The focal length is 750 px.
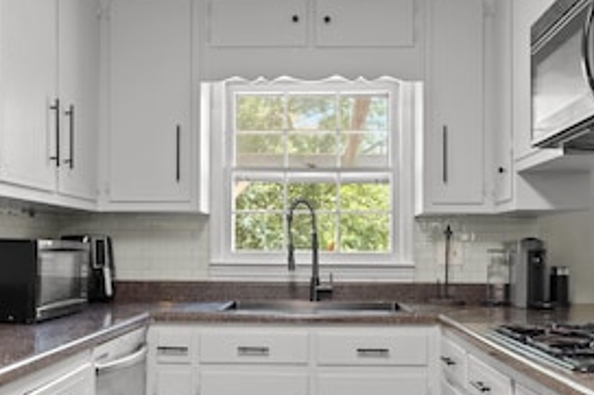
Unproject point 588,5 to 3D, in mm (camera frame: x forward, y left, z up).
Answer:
(2120, -799, 519)

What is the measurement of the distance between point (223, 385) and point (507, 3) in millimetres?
2078

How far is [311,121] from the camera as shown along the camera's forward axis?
389 cm

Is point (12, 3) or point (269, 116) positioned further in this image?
point (269, 116)

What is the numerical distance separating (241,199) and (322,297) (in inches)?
26.4

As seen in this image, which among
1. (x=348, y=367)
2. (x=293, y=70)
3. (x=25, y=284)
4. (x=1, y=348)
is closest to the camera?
(x=1, y=348)

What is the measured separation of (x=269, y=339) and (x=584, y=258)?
1.61m

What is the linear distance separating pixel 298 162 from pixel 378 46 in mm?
694

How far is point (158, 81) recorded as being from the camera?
3648 mm

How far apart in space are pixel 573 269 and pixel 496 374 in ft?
5.34

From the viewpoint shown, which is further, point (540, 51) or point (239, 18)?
point (239, 18)

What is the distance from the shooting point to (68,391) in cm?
206

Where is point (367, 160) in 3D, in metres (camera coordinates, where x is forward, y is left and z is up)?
(3.85, -0.36, 0.18)

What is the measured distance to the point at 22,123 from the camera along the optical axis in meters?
2.73

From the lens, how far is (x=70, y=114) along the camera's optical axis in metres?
3.22

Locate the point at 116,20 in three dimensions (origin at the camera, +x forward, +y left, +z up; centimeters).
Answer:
(367, 86, 83)

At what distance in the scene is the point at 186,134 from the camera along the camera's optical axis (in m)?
3.62

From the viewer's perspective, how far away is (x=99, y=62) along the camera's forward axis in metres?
3.64

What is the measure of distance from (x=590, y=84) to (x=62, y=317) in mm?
1962

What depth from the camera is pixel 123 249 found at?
3.78 m

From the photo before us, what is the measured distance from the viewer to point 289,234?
367 cm

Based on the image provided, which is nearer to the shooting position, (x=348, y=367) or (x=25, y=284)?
(x=25, y=284)

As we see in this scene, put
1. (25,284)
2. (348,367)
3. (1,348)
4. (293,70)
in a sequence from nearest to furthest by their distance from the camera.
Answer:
(1,348), (25,284), (348,367), (293,70)
